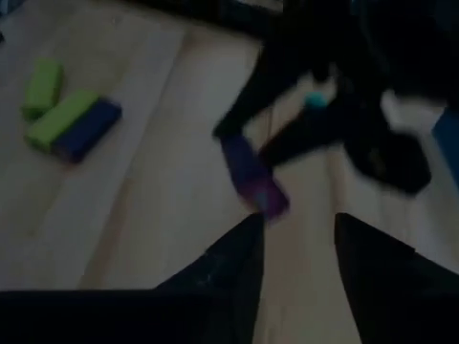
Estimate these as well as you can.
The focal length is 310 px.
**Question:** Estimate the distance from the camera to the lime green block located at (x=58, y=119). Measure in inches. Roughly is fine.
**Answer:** 11 in

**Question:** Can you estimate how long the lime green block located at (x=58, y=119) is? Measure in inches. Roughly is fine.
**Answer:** 3 in

